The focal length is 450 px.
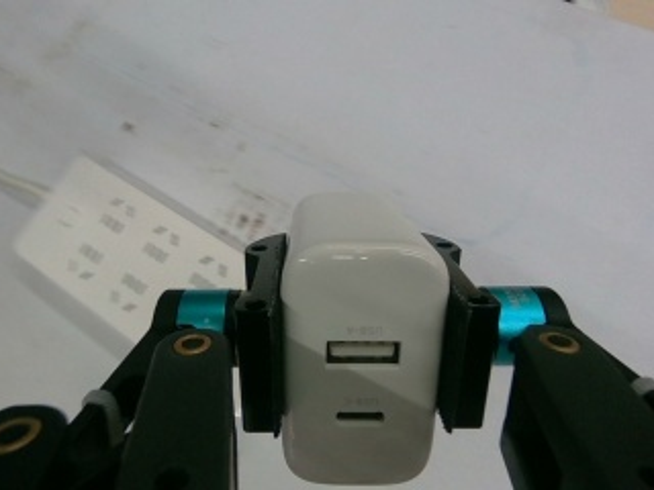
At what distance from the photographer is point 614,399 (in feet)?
0.196

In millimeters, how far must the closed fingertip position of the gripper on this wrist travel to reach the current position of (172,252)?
209

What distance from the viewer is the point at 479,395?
8.1 centimetres

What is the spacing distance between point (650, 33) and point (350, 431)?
0.371 m

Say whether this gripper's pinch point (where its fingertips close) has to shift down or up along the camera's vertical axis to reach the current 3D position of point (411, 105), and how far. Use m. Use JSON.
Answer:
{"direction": "up", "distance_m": 0.109}

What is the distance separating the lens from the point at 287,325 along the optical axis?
80mm

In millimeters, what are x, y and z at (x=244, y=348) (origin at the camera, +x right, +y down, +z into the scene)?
(-14, 18, 76)

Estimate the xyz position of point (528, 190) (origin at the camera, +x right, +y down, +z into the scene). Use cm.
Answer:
(13.4, -3.6, 30.3)

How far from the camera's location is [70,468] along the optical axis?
0.053 metres

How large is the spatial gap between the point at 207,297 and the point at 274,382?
0.021 m

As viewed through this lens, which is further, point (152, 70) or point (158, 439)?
point (152, 70)

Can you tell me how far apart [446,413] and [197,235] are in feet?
0.784

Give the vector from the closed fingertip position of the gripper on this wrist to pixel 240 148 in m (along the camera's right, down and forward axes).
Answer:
(-0.070, -0.081, 0.226)

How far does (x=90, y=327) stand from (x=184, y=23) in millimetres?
266

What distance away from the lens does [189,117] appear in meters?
0.352

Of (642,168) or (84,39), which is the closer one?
(642,168)

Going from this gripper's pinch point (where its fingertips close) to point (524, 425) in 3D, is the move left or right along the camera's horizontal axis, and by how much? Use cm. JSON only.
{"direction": "right", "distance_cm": 2.8}

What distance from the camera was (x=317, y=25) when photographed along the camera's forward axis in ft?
1.178

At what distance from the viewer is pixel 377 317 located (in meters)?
0.080

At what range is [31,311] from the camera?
0.326m

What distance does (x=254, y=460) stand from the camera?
0.920 ft

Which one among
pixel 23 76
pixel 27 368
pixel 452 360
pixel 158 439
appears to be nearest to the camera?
pixel 158 439

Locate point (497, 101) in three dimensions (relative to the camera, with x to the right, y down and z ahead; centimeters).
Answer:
(12.1, -10.3, 32.3)

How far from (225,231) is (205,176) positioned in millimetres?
49

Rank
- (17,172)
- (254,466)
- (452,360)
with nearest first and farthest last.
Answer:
(452,360), (254,466), (17,172)

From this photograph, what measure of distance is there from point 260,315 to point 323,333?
1.3 cm
